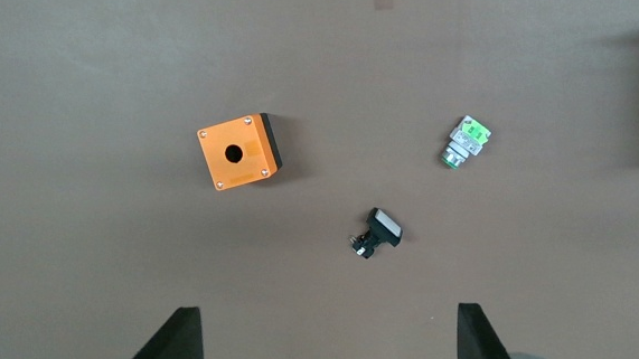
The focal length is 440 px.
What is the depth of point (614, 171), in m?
0.55
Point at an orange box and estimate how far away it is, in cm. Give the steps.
Position in the image: (240, 149)
Endpoints: (231, 121), (250, 181)
Apparent span = √((250 − 231)² + (181 − 121)²) = 63 px
True span ≈ 7.5 cm
Depth = focal length × true span ÷ apparent span = 440 × 7.5 ÷ 63 = 52.4 cm
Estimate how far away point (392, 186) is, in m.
0.57
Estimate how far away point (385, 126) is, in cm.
56.1
